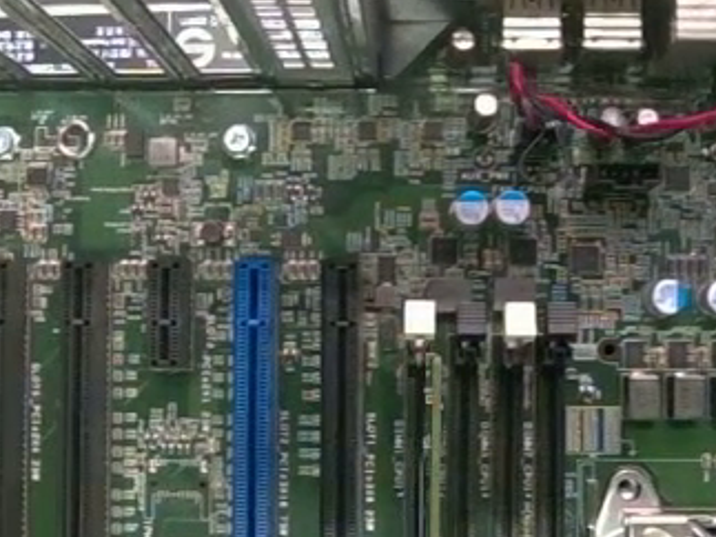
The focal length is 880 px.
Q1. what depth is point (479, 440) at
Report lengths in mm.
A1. approx. 203mm

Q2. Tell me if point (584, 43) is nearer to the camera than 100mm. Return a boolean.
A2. false

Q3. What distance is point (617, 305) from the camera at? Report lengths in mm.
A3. approx. 205mm

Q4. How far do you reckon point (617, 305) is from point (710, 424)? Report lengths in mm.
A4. approx. 36mm

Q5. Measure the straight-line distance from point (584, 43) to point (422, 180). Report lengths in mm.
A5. approx. 48mm

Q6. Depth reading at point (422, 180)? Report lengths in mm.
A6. approx. 211mm

